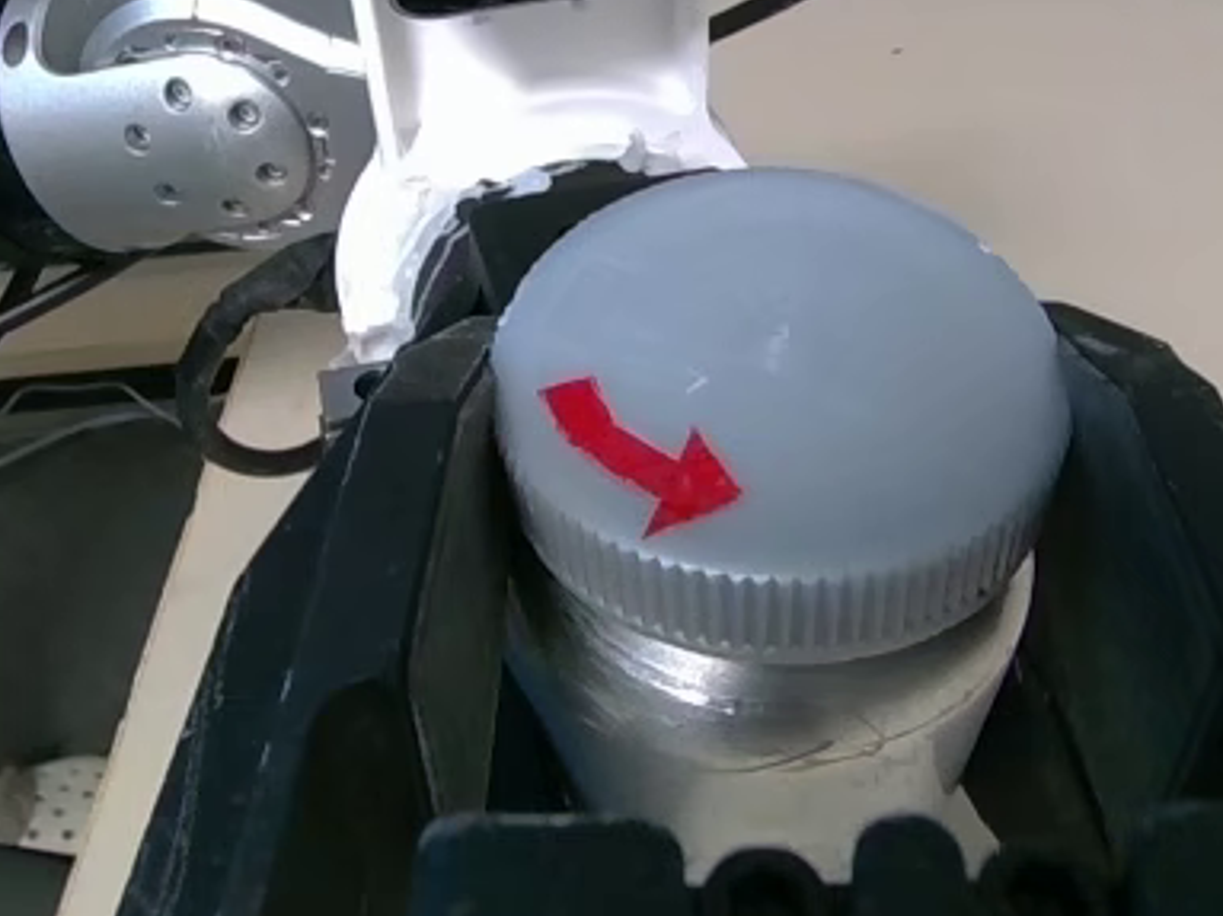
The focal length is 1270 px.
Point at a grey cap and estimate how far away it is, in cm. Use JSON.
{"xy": [783, 410], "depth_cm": 11.0}
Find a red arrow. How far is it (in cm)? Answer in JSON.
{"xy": [691, 486], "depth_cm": 10.8}
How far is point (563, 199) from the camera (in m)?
0.190
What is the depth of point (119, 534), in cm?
117.1
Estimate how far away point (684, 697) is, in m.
0.116
